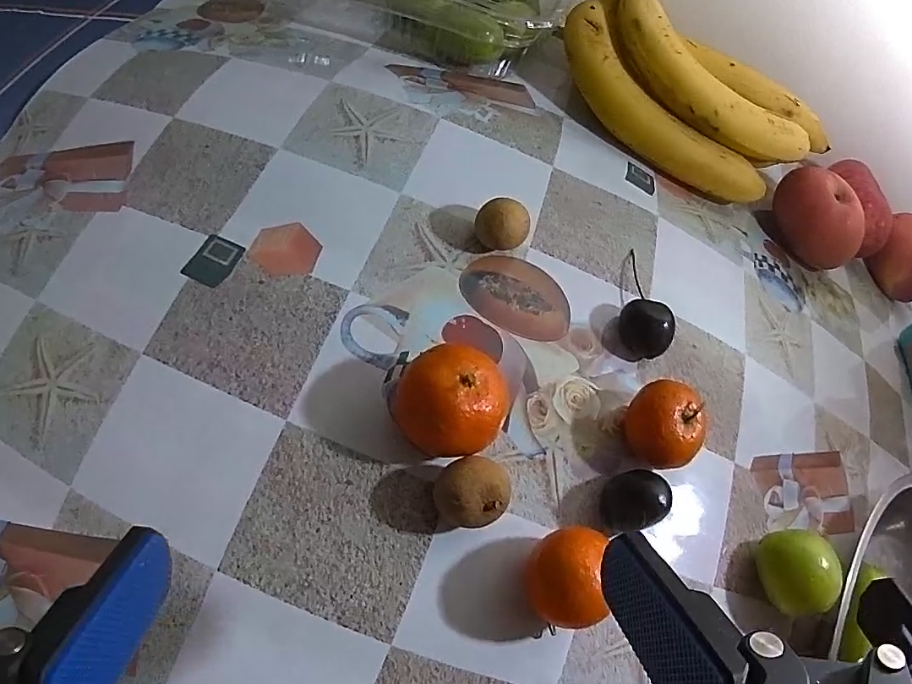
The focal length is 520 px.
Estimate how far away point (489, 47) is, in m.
0.271
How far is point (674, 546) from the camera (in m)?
0.191
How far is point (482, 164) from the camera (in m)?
0.254
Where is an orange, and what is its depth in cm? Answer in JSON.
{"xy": [450, 403], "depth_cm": 16.9}
